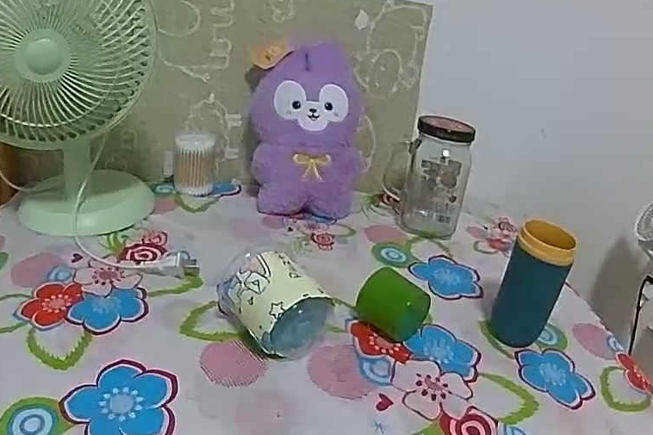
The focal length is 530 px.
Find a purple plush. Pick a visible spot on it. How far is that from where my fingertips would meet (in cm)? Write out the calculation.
Where the fingertips would meet: pixel (247, 431), depth ≈ 13.1 cm
Purple plush: pixel (307, 102), depth ≈ 60.4 cm
Forward = object depth - fingertip depth = 60.4 - 13.1 = 47.3 cm
Right of the fingertips ≈ 7.2 cm
Down from the fingertips ≈ -26.4 cm
Straight-line distance = √(forward² + right² + down²) = √(47.3² + 7.2² + (-26.4)²) = 54.6 cm
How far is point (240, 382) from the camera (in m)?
0.396
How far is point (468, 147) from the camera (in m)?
0.574
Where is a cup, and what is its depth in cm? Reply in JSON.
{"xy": [542, 254], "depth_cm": 39.7}
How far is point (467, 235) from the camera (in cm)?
64.6
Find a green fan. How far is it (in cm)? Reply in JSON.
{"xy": [49, 48], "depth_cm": 42.3}
